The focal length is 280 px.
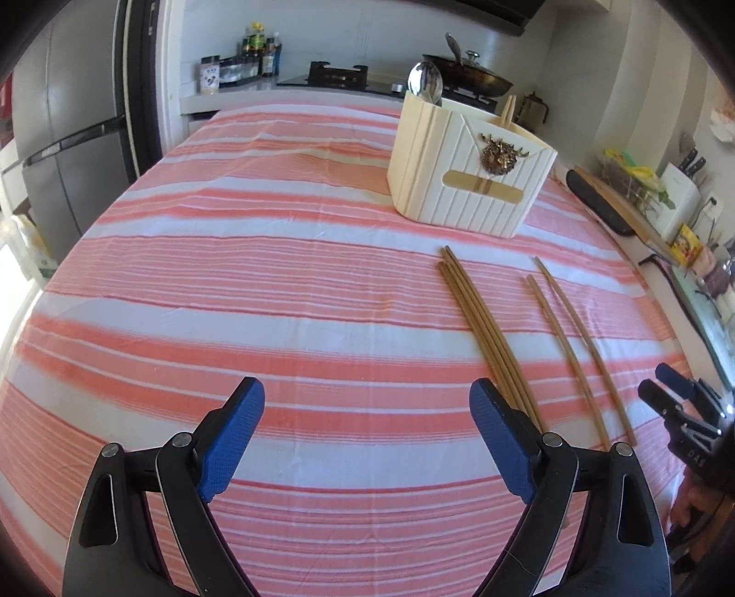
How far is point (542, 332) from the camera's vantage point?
213 millimetres

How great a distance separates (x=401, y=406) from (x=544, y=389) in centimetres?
11.4

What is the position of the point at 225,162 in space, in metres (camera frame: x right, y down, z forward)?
(-0.193, -0.195, 0.323)

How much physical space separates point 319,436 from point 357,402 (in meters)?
0.030

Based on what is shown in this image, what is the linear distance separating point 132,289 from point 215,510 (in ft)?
0.578

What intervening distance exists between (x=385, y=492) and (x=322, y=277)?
0.503ft

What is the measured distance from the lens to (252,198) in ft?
0.882

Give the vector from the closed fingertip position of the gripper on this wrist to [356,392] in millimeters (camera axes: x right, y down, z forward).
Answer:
(-5, 16, 28)

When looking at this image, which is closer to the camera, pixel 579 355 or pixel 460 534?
pixel 460 534

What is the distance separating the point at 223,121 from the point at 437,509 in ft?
2.385

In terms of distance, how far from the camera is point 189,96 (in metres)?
0.495

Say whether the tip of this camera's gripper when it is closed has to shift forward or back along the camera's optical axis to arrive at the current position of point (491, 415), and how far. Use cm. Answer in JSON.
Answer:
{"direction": "back", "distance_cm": 4.2}

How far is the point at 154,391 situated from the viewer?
130 mm

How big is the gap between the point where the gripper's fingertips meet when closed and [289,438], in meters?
0.054

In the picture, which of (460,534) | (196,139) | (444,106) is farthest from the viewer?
(196,139)

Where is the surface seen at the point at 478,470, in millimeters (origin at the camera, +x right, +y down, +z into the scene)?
(66, 97, 134)

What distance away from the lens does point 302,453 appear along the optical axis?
0.130 m

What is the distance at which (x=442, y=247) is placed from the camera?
0.867ft

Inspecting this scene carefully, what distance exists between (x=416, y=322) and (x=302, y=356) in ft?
0.274

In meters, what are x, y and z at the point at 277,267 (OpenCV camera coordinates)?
(-0.068, -0.029, 0.212)

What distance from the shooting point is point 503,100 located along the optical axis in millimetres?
934

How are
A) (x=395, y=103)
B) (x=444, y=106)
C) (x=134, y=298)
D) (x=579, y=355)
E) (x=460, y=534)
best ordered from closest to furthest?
(x=460, y=534), (x=134, y=298), (x=579, y=355), (x=444, y=106), (x=395, y=103)

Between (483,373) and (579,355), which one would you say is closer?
(483,373)

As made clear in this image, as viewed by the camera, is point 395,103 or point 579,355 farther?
point 395,103

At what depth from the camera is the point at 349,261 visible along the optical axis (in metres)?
0.229

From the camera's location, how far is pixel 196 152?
0.351 meters

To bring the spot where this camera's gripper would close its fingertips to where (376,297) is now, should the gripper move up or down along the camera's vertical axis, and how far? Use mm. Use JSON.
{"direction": "up", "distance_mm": 40}
